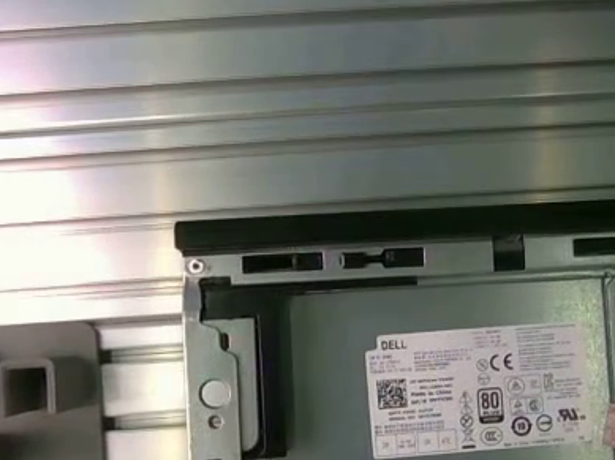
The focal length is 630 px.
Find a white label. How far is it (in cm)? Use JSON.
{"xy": [497, 388], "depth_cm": 21.6}
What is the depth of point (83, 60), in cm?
37.7
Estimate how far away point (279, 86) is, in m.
0.379
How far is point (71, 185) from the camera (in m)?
0.374
